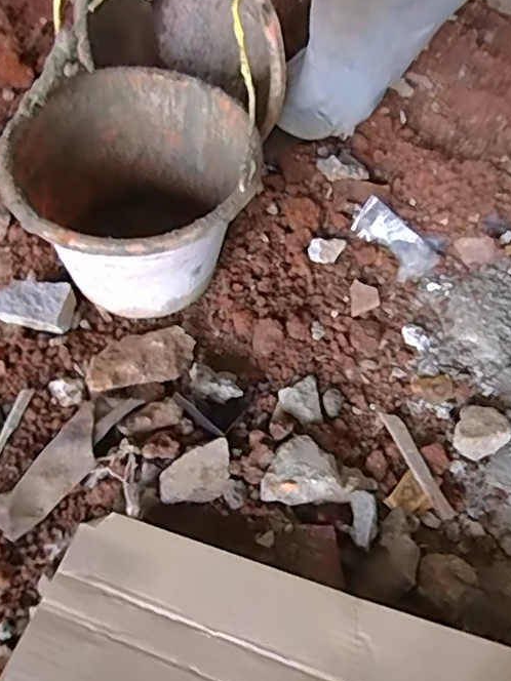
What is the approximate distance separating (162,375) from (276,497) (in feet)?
0.637

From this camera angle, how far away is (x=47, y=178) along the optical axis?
2.204 ft

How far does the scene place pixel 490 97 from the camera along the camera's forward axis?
93.0 cm

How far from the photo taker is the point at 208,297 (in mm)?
749

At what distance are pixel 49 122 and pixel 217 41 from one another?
1.088 feet

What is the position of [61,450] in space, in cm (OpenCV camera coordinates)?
(-20.2, 11.4, 58.9)

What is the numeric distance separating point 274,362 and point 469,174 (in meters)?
0.401

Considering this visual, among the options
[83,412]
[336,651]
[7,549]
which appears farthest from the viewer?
[83,412]

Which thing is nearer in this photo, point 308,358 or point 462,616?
point 462,616

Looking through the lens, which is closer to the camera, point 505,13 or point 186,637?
point 186,637

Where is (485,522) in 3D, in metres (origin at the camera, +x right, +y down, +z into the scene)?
(0.246, 0.195, 0.618)

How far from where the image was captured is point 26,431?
2.114 feet

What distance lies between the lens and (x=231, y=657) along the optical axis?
478 millimetres

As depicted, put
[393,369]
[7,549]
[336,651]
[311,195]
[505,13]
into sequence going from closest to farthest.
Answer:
[336,651] → [7,549] → [393,369] → [311,195] → [505,13]

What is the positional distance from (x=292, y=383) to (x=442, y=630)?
12.01 inches

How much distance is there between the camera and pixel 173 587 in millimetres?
506

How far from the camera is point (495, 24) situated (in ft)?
3.439

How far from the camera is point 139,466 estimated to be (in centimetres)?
58.8

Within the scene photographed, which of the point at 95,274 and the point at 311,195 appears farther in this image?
the point at 311,195

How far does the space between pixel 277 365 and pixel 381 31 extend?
375 millimetres

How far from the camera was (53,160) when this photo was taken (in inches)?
26.42

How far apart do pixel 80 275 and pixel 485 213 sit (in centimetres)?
54.7

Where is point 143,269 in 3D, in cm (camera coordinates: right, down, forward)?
(-11.9, -7.5, 60.3)
